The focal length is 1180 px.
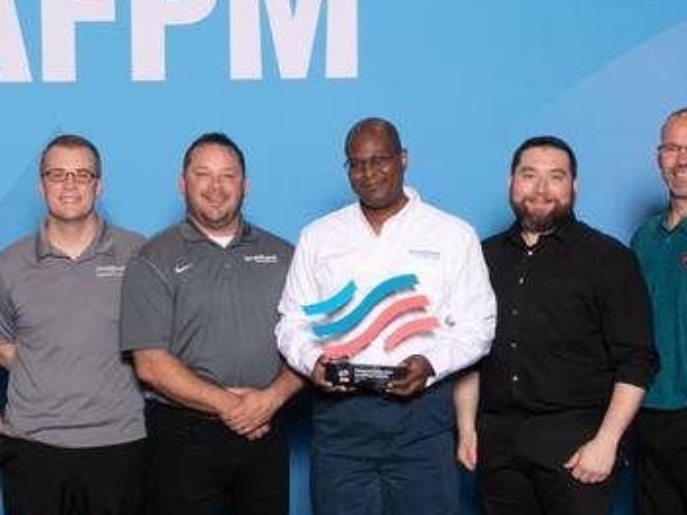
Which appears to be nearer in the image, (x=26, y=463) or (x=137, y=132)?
(x=26, y=463)

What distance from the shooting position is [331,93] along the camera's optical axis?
14.3 ft

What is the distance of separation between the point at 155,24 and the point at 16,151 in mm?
690

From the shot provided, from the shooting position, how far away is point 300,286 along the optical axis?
3291 millimetres

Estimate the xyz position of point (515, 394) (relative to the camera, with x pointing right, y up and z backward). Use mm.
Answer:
(474, -380, -3278)

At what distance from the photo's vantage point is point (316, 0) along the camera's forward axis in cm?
434

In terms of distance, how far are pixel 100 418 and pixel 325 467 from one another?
0.66 m

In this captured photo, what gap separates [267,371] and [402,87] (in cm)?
143

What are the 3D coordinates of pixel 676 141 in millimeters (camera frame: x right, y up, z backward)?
(913, 314, -3337)

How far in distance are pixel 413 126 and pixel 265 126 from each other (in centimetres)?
54

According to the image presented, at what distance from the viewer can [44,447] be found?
11.0ft

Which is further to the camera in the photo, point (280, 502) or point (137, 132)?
point (137, 132)

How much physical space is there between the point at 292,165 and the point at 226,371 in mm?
1206

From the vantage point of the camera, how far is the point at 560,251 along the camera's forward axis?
3291 millimetres

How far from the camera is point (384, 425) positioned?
3.20m

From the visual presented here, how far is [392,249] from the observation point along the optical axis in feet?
10.7

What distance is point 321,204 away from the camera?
434cm

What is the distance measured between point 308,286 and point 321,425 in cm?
39

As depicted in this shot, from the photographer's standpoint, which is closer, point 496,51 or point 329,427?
point 329,427

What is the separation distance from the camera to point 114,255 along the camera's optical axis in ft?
11.4

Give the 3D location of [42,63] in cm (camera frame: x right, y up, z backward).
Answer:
(-110, 70, -432)
